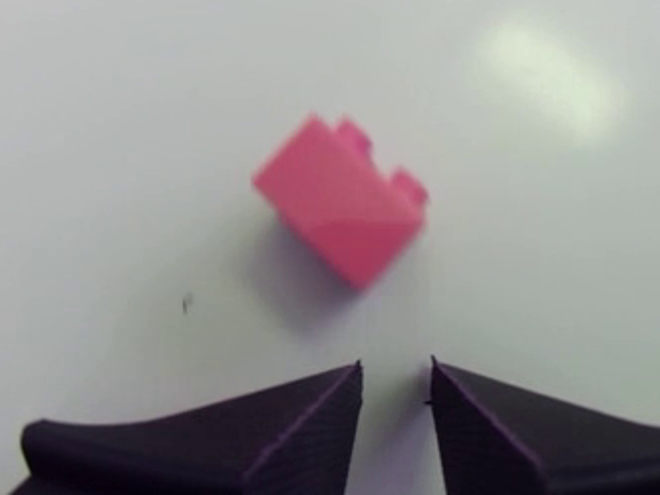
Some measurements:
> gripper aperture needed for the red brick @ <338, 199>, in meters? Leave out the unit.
0.021
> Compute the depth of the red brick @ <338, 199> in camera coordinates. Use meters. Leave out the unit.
0.087
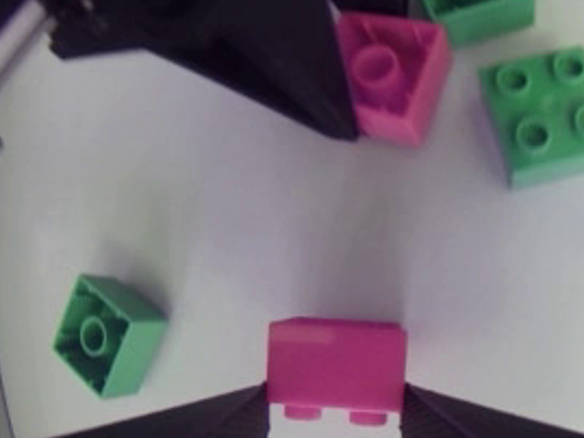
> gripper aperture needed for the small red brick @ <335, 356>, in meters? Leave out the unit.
0.020
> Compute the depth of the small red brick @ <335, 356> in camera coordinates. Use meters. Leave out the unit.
0.107
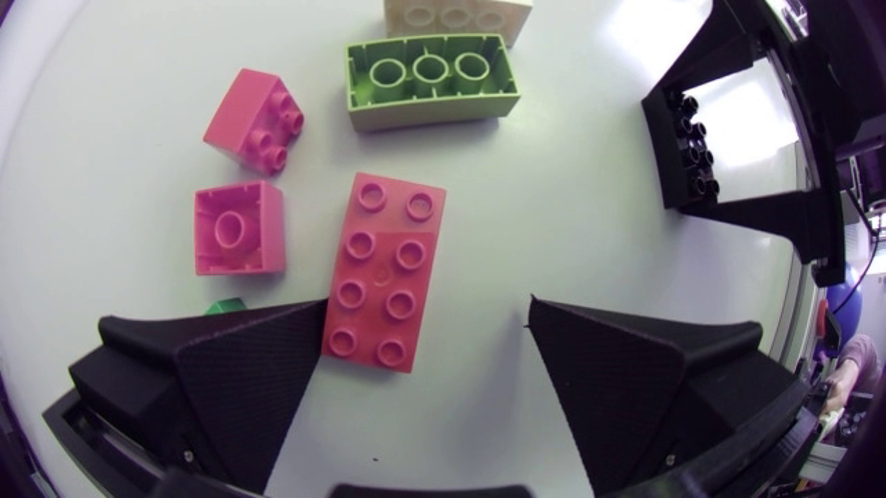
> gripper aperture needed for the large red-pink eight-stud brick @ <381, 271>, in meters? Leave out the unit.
0.030
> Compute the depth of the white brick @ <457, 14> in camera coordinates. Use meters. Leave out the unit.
0.112
